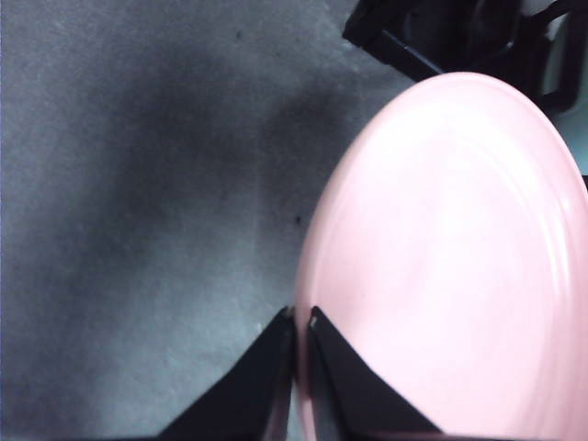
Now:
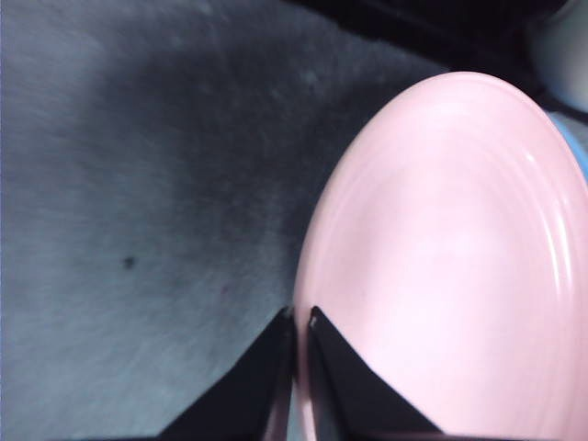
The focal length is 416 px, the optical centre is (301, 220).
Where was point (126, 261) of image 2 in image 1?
[296, 219]
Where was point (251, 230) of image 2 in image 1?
hidden
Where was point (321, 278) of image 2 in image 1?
moved
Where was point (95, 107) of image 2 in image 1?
[292, 118]
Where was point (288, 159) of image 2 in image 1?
hidden
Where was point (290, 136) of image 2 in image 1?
hidden
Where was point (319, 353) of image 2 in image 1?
on the gripper
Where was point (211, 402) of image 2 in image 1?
on the gripper
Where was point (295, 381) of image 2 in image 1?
on the gripper
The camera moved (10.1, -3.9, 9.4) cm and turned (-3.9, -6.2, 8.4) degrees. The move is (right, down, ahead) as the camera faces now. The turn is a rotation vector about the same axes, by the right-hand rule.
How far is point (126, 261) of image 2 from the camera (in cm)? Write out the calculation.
Same point in image 1: (296, 219)
Lens distortion: small
With the camera's turn undone = (296, 219) rotated by (3.9, 6.2, -8.4) degrees = (339, 188)
Disparity in x = 339 - 126 = 213 px
Pixels from centre = 339 - 301 = 38 px
Depth = (focal length · move right - pixels from centre · move ahead) / disparity = (416 · 10.1 - 38 · 9.4) / 213 = (4201.6 - 357.2) / 213 = 3844.4 / 213 = 18.0 cm
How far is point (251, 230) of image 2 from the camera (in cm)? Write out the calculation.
Same point in image 1: hidden, so can't triangulate
Estimated depth ≈ 20.2 cm
